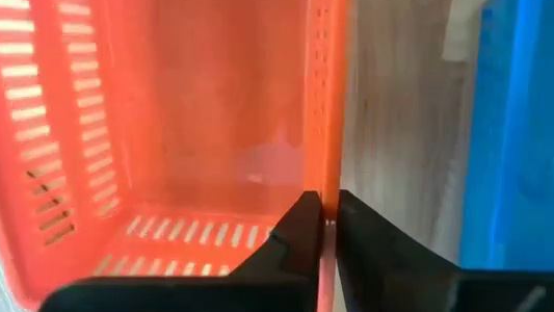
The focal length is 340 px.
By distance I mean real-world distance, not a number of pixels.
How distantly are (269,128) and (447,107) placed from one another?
7.5 centimetres

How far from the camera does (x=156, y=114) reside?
156mm

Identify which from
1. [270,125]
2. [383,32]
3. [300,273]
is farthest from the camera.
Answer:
[270,125]

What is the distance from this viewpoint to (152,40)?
0.478ft

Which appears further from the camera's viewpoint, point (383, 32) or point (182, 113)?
point (182, 113)

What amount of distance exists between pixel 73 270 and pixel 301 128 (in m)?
0.109

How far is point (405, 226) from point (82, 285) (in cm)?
14.3

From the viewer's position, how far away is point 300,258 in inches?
2.52

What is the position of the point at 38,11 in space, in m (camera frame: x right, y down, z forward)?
(-0.085, -0.051, 0.123)

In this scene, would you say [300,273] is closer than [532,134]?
Yes

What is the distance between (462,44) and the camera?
0.409 ft

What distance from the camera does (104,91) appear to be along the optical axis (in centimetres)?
15.1

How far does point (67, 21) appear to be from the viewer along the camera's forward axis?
5.25 inches

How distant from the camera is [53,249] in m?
0.131

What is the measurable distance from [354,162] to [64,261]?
0.123 meters

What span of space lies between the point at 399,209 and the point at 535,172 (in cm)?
5.8

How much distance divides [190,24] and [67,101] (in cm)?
5.7

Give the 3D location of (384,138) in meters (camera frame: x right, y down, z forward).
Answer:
(0.046, -0.007, 0.142)

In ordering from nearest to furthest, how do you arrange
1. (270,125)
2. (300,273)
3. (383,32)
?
(300,273)
(383,32)
(270,125)

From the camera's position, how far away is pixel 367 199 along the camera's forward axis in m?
0.152

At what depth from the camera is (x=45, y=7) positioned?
0.125m

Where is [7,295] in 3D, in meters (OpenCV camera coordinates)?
(-0.123, 0.064, 0.162)

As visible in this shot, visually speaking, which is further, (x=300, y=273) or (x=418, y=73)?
(x=418, y=73)
